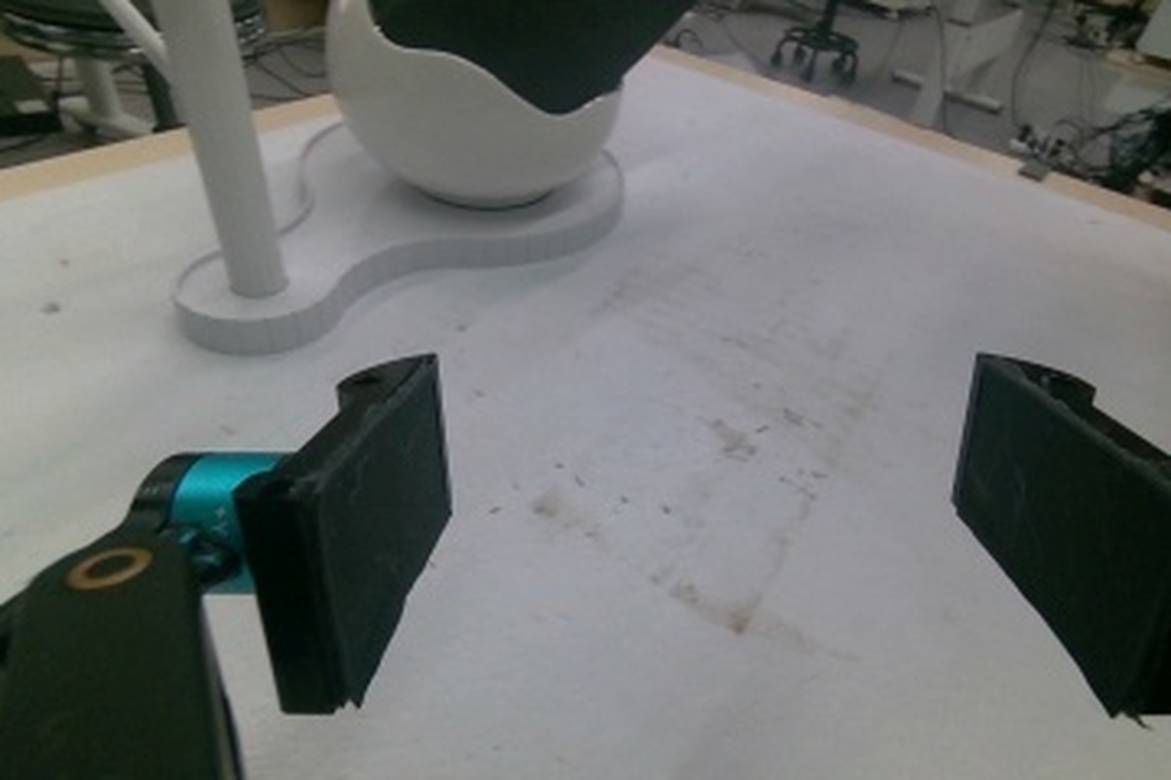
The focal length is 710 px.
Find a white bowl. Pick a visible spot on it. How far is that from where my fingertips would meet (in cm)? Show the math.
Where the fingertips would meet: at (705, 429), depth ≈ 11.2 cm
White bowl: at (437, 118), depth ≈ 29.0 cm
Ahead = object depth − fingertip depth = 29.0 − 11.2 = 17.8 cm
Right of the fingertips ≈ -9.3 cm
Down from the fingertips ≈ -11.8 cm
Straight-line distance = √(ahead² + right² + down²) = √(17.8² + (-9.3)² + (-11.8)²) = 23.3 cm
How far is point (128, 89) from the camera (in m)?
1.764
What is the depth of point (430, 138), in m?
0.298
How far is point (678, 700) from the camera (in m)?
0.179
